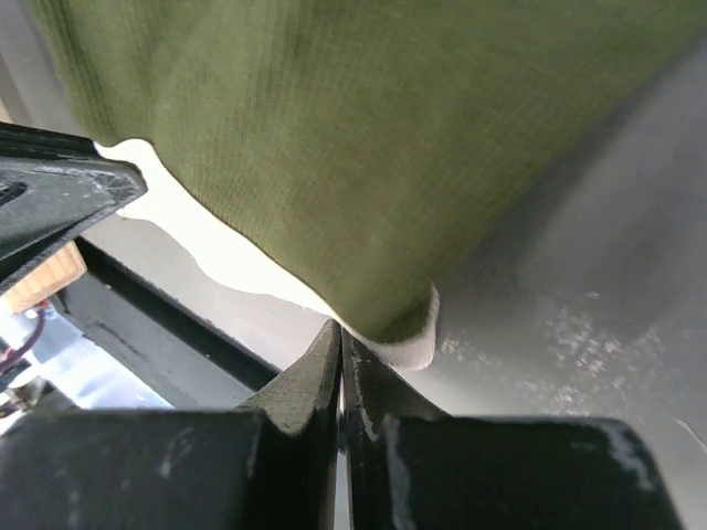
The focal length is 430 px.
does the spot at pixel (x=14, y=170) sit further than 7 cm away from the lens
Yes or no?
yes
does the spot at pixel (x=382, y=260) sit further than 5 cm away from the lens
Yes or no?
yes
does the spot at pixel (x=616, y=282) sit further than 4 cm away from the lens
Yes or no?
yes
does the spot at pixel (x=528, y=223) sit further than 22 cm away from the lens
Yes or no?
no
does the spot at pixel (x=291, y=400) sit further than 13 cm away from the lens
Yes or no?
no
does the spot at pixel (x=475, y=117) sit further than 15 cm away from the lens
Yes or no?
no
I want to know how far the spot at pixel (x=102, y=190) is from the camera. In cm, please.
It's 15.1 cm away.
